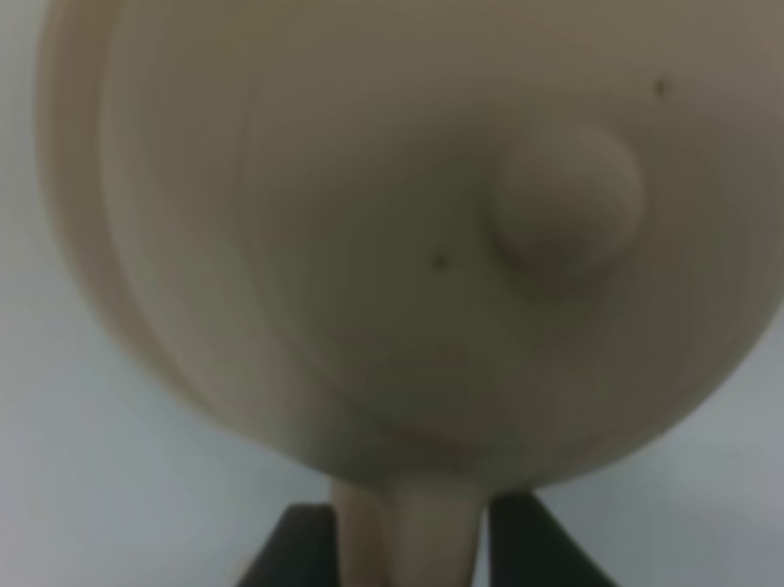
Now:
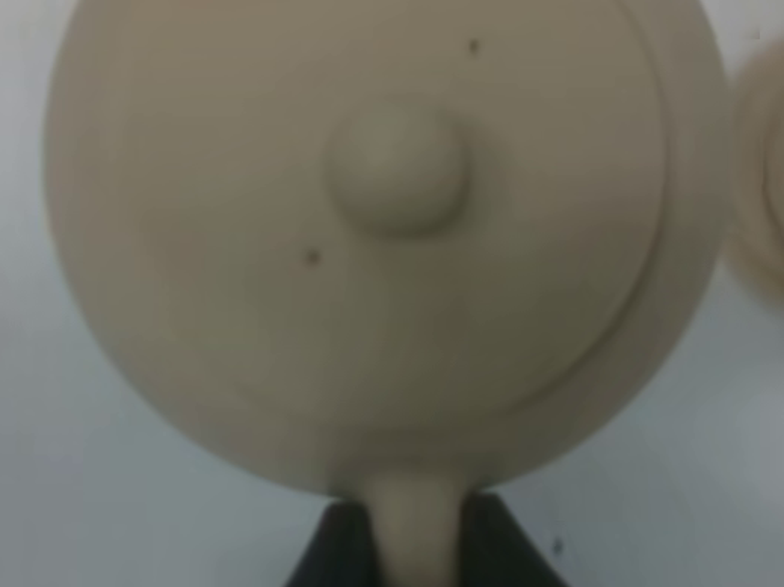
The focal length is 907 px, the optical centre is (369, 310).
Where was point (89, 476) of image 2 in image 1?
out of view
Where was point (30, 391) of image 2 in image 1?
out of view
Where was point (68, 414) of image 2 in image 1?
out of view
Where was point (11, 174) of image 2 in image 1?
out of view
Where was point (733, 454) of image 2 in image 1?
out of view
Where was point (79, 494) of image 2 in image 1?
out of view
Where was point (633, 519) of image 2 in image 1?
out of view
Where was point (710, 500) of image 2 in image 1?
out of view
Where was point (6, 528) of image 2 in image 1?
out of view
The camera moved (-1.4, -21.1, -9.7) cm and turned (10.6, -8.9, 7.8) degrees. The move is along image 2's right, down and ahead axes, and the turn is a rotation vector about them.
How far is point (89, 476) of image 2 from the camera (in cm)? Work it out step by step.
Match in image 1: out of view, so can't triangulate
Estimated depth ≈ 22.9 cm
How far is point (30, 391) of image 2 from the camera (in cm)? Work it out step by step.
Match in image 1: out of view, so can't triangulate
Estimated depth ≈ 22.7 cm
